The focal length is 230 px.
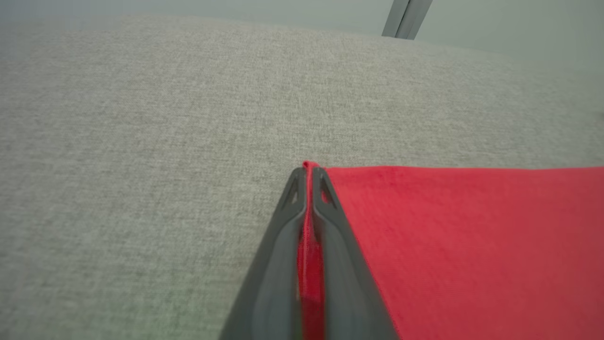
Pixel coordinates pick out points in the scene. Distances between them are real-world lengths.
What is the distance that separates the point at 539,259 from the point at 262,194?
0.118 meters

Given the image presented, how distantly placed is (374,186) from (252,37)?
0.148m

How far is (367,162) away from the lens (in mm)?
110

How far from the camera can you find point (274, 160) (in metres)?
0.106

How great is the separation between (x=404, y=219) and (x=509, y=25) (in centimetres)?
62.3

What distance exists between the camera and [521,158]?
4.83 inches

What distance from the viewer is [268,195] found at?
9.5 cm

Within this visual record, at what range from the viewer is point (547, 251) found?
0.303 feet

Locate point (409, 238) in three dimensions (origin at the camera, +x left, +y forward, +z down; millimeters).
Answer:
(-42, 90, 31)

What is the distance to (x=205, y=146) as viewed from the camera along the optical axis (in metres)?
0.107

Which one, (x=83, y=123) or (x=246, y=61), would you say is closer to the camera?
(x=83, y=123)

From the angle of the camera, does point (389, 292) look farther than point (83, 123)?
No

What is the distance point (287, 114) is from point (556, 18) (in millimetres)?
685

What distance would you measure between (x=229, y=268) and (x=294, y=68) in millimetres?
125

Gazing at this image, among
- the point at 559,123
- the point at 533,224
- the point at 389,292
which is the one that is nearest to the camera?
the point at 389,292

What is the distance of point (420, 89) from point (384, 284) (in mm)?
128

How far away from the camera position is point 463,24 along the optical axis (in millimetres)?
467

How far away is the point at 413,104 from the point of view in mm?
141

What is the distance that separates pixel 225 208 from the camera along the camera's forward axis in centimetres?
9.1

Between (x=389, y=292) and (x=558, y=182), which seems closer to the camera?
(x=389, y=292)

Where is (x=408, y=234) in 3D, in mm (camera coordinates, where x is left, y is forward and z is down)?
(-42, 91, 30)

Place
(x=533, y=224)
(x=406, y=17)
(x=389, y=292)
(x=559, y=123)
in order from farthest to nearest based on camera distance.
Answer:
(x=406, y=17) → (x=559, y=123) → (x=533, y=224) → (x=389, y=292)

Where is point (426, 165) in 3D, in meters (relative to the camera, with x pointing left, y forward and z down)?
(-0.060, 0.113, 0.002)
